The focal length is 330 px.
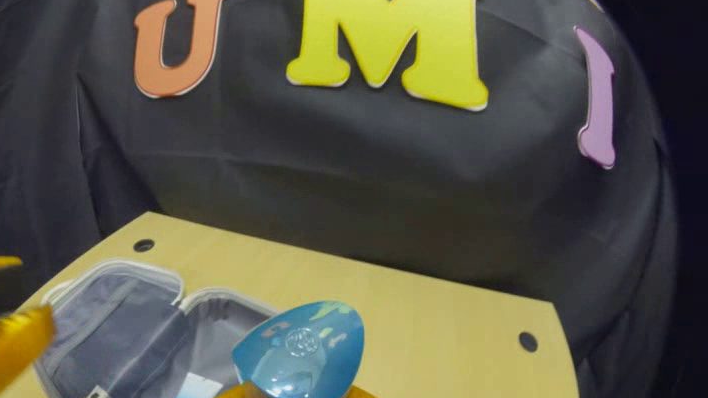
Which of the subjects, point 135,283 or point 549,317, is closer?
point 135,283

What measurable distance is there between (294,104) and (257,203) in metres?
0.244

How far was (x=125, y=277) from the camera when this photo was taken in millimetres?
395

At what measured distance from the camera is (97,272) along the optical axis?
1.287ft

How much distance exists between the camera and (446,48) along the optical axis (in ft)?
1.707

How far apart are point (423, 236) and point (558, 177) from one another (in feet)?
1.061

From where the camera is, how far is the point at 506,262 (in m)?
0.655

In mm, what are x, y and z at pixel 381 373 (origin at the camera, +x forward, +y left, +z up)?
(389, -48, -263)

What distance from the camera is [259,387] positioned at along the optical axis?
69 mm

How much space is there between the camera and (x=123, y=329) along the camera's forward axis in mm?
299

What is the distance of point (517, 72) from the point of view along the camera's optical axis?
0.521m

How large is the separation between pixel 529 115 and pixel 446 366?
0.511 metres

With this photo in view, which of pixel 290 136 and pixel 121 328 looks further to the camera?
pixel 290 136

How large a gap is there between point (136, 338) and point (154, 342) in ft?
0.084

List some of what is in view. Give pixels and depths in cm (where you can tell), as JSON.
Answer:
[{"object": "wooden table", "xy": [453, 348], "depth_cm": 44.9}, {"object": "suitcase", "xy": [108, 343], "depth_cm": 27.2}, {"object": "clear blue bottle", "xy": [299, 368]}]

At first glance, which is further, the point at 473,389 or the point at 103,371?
the point at 473,389

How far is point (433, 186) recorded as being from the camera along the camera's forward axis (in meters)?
0.614

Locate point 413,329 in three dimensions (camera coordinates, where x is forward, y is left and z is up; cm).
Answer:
(48.5, -10.4, -22.9)
